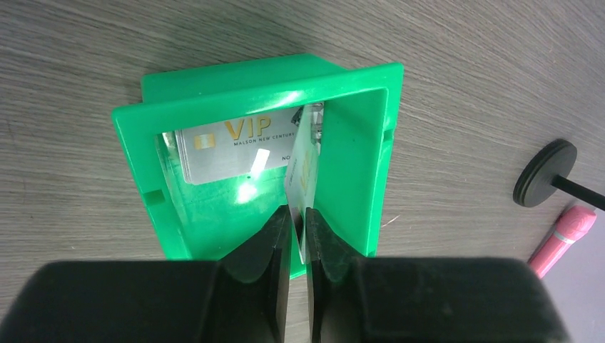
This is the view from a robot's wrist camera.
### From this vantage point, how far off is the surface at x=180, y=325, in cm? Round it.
3 cm

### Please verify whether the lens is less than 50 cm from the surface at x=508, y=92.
Yes

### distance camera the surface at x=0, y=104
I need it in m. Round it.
0.14 m

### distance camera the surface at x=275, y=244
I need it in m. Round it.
0.10 m

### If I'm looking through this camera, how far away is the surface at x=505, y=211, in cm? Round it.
47 cm

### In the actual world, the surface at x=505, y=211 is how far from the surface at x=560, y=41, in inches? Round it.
10 in

